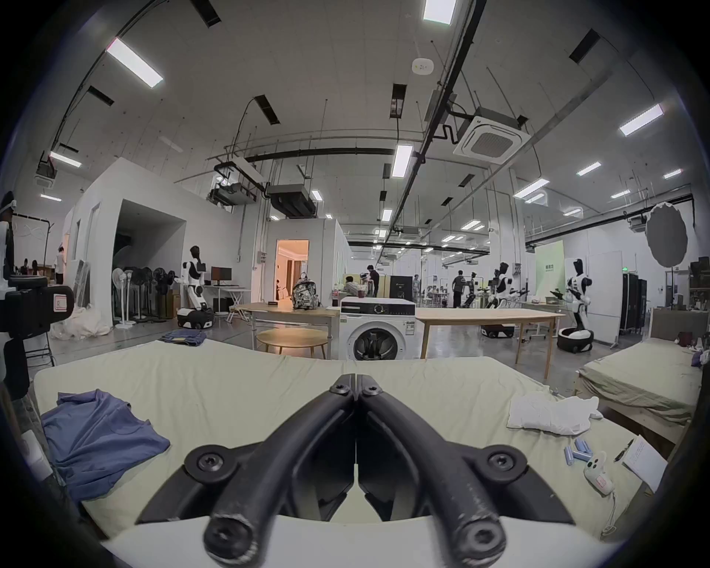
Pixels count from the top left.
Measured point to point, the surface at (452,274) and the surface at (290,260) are 6.2 m apart.
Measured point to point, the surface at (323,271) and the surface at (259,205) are 3.1 m apart.
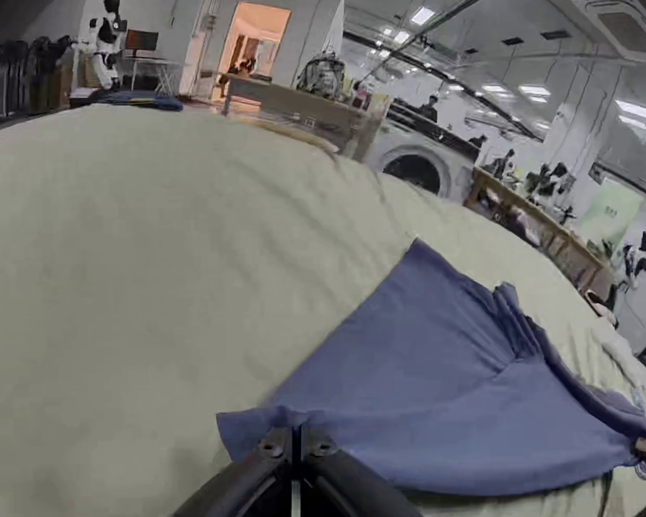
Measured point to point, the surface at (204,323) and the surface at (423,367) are 0.2 m apart.
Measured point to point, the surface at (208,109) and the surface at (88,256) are 5.3 m apart.
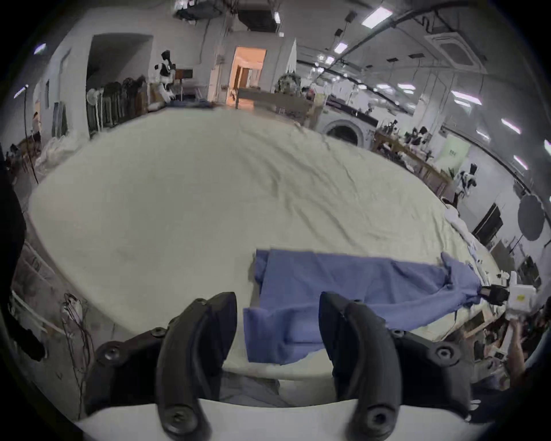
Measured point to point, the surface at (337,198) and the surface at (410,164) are 4.9 m apart.
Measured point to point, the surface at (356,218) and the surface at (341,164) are 0.3 m apart.
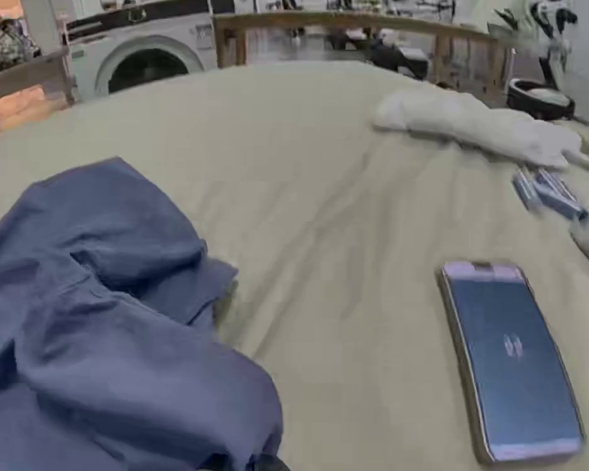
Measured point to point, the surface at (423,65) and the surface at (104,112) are 4.2 m apart.
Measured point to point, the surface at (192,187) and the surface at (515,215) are 0.3 m apart.
